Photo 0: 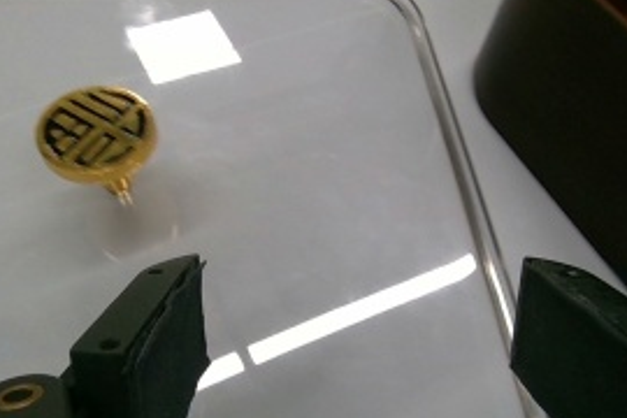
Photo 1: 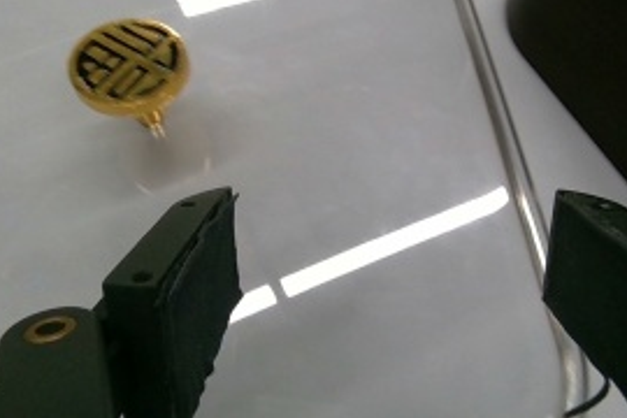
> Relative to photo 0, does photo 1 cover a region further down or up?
down
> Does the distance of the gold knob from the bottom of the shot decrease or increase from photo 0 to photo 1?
increase
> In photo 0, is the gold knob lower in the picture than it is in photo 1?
yes
